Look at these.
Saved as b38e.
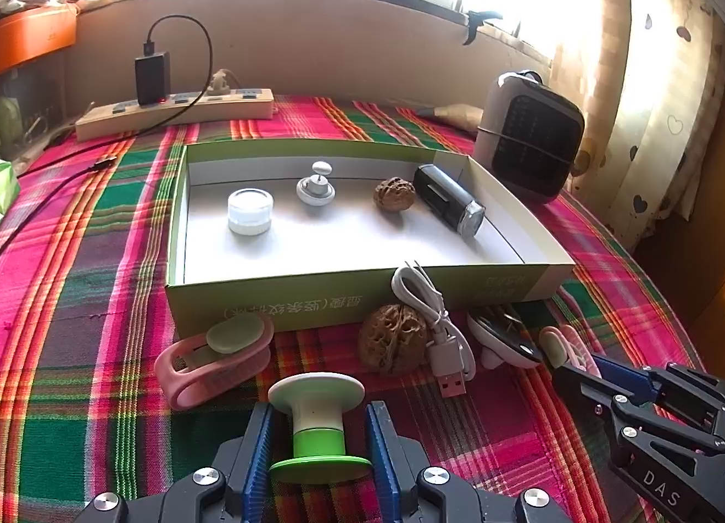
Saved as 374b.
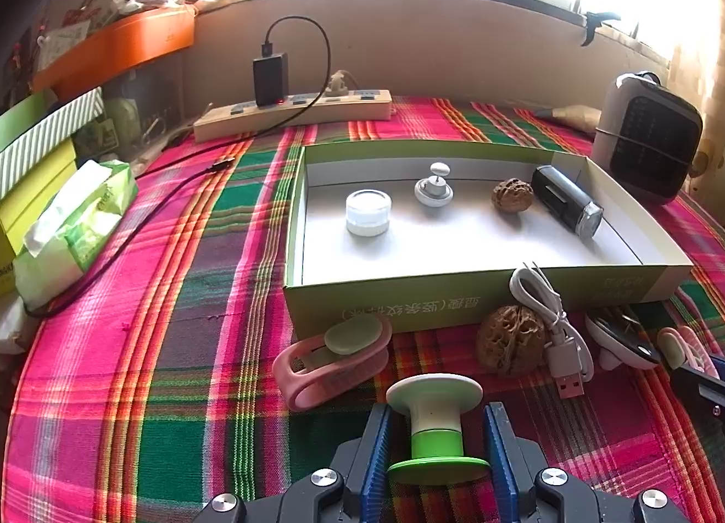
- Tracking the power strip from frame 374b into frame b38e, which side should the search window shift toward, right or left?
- left
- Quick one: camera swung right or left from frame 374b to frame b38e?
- right
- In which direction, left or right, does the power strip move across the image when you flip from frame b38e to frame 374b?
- right
